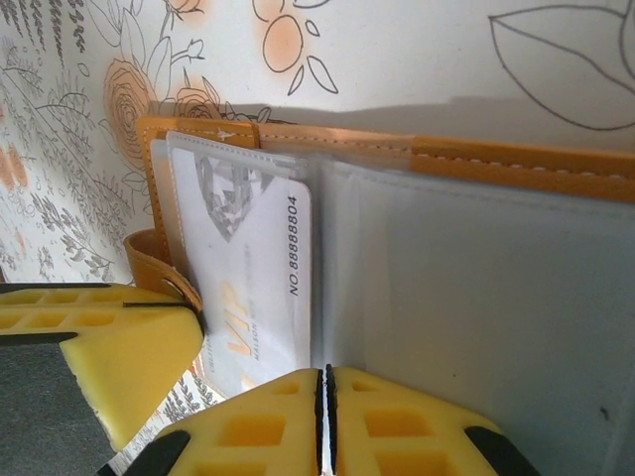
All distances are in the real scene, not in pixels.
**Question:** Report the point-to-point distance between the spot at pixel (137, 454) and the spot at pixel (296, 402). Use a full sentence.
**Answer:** Taking depth into account, the spot at pixel (137, 454) and the spot at pixel (296, 402) are 285 millimeters apart.

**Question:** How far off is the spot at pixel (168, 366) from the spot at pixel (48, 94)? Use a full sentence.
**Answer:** The actual distance between the spot at pixel (48, 94) and the spot at pixel (168, 366) is close to 152 millimeters.

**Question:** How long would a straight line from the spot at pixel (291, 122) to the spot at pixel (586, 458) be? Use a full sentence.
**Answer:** The direct distance between the spot at pixel (291, 122) and the spot at pixel (586, 458) works out to 86 millimeters.

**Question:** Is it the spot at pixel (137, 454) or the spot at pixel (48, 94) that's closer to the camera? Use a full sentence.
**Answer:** Out of the spot at pixel (137, 454) and the spot at pixel (48, 94), closest to the camera is the spot at pixel (48, 94).

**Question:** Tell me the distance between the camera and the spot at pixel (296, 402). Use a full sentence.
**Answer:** The range from the camera to the spot at pixel (296, 402) is 74 millimeters.

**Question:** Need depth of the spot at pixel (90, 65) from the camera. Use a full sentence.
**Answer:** The depth at the spot at pixel (90, 65) is 147 millimeters.

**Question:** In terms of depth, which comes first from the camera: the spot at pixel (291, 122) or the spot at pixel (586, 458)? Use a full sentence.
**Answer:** Of the spot at pixel (291, 122) and the spot at pixel (586, 458), the lower depth value goes to the spot at pixel (586, 458).

